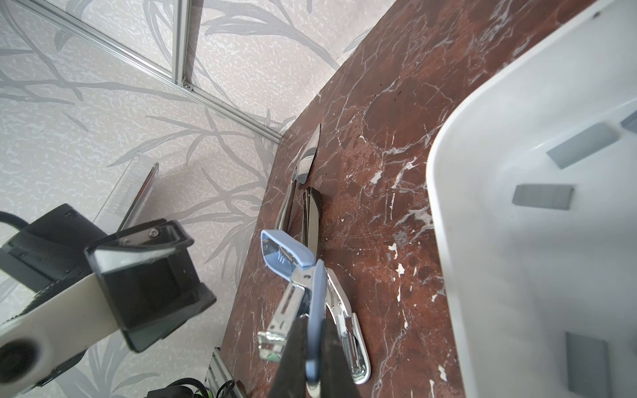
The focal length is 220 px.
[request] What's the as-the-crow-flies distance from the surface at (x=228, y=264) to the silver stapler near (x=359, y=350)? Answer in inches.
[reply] approx 24.6 inches
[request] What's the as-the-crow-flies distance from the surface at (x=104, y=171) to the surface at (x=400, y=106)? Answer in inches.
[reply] approx 31.1 inches
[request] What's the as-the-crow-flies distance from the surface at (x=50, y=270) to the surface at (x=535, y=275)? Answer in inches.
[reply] approx 15.7 inches
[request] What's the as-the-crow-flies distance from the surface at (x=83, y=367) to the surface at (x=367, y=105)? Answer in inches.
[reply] approx 33.9 inches
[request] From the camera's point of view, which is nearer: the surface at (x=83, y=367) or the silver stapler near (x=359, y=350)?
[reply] Closer: the silver stapler near (x=359, y=350)
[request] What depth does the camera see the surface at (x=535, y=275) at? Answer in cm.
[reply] The depth is 13.8 centimetres.
